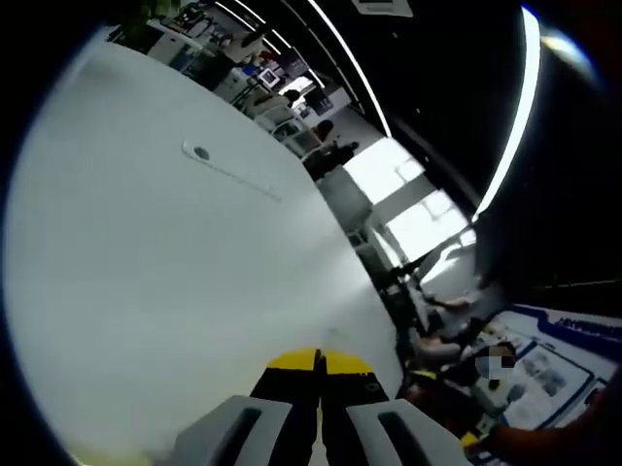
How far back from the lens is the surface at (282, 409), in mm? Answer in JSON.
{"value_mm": 52}

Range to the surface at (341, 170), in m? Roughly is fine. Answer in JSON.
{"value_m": 1.40}

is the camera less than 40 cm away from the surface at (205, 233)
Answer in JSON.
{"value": true}

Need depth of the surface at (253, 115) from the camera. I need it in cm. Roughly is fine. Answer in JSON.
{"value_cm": 200}

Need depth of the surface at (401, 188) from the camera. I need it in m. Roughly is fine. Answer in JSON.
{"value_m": 4.65}

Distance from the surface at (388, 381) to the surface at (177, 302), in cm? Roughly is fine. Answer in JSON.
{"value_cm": 48}

